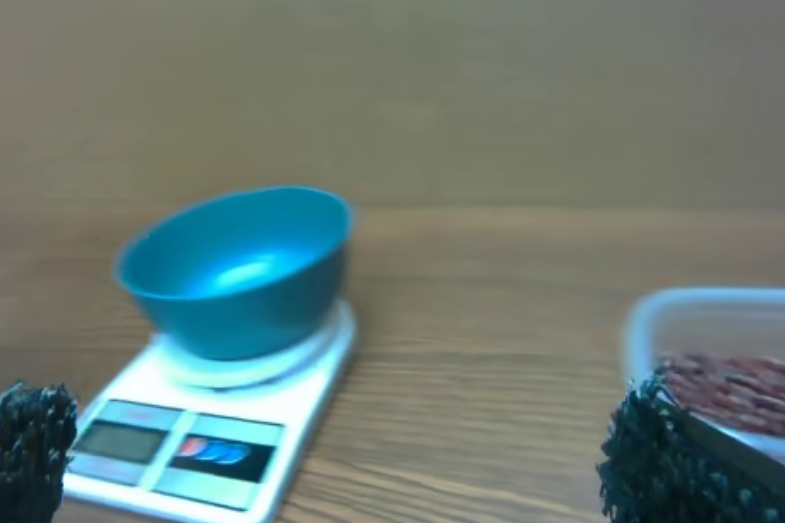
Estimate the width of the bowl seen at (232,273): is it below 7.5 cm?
Nope

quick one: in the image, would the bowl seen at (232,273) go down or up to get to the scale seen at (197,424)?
down

